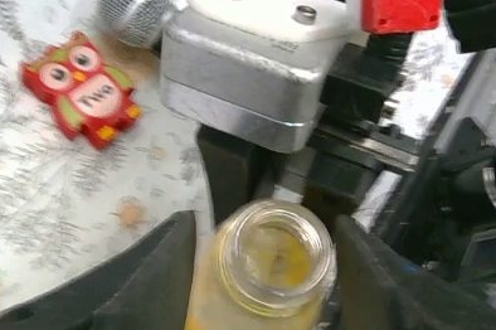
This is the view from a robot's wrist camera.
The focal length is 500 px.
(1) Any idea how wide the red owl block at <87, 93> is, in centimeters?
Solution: 6.8
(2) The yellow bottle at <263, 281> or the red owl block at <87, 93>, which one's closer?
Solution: yellow bottle
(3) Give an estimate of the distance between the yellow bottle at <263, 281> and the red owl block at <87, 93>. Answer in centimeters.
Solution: 22.4
